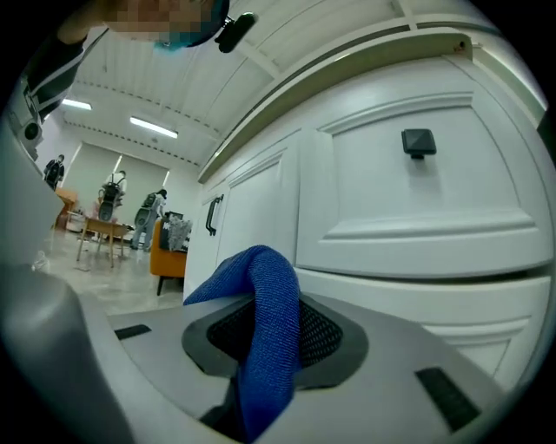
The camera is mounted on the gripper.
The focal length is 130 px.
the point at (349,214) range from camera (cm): 12.2
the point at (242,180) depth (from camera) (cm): 31.3
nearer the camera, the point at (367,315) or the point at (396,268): point at (367,315)
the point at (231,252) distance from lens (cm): 27.1
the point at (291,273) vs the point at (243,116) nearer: point at (291,273)
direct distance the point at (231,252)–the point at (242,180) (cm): 17.7
